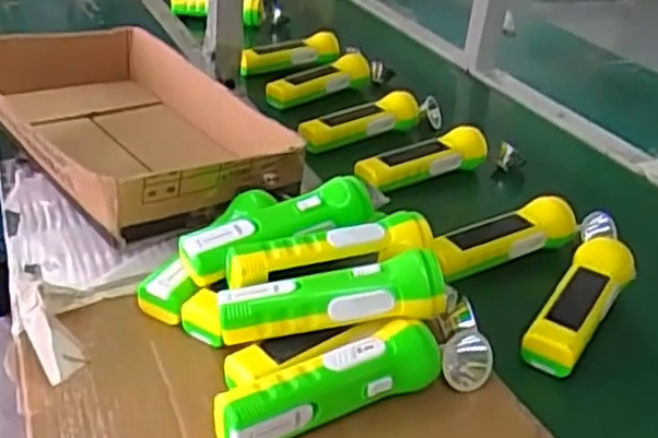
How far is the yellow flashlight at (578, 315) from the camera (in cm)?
62.8
